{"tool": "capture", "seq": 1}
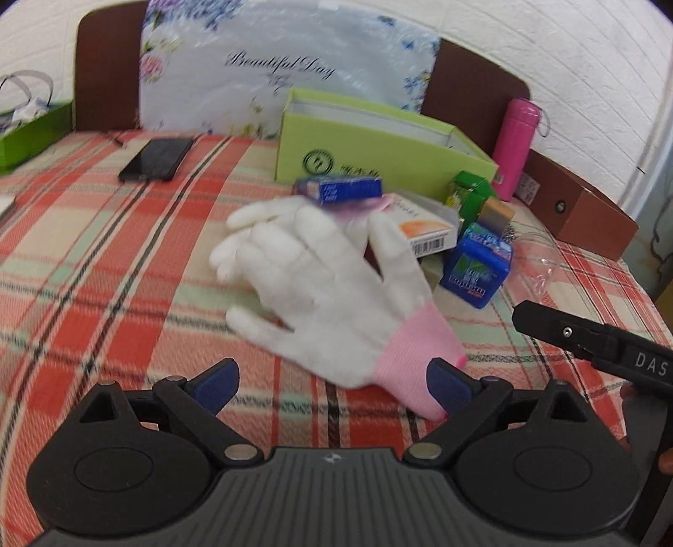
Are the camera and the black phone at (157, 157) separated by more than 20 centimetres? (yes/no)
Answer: yes
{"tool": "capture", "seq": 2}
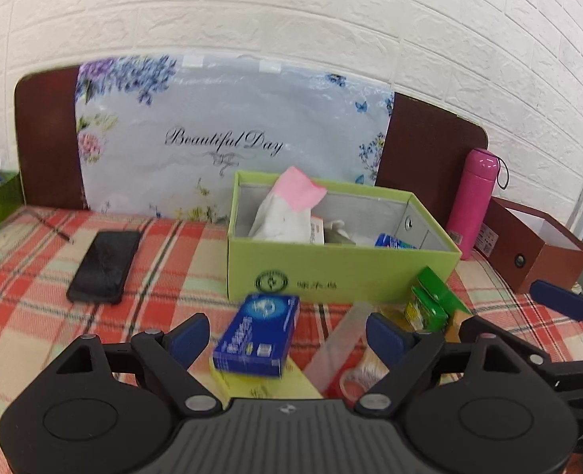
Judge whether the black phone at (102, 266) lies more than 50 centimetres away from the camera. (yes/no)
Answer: no
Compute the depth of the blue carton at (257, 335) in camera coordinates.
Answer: 24.1 centimetres
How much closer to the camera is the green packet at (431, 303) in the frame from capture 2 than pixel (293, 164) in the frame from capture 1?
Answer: 5.8 centimetres
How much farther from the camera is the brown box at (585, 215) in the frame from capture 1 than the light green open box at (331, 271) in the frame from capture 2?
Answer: 10.0 centimetres
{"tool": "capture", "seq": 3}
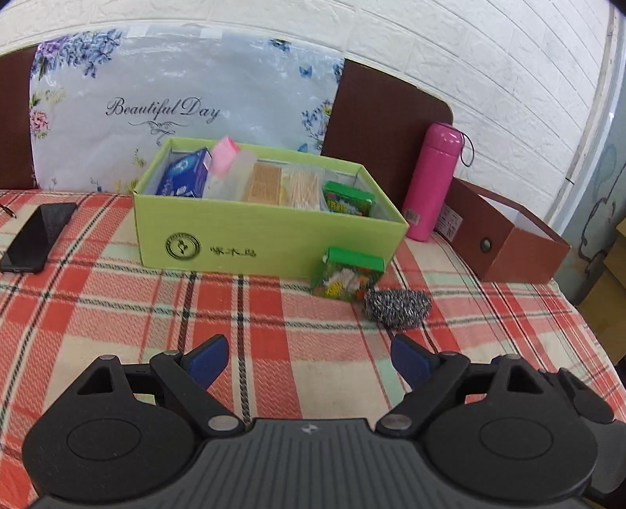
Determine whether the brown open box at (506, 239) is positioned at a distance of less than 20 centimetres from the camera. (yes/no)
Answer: no
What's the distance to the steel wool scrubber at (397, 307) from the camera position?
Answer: 28.4 centimetres
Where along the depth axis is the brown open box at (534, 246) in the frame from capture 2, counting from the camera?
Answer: 36.9 centimetres
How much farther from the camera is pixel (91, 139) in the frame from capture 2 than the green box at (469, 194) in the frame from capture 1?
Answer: 6.8 centimetres
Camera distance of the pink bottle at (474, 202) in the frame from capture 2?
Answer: 42.7 centimetres
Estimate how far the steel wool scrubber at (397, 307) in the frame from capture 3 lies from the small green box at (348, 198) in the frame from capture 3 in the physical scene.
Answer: 13.3 centimetres
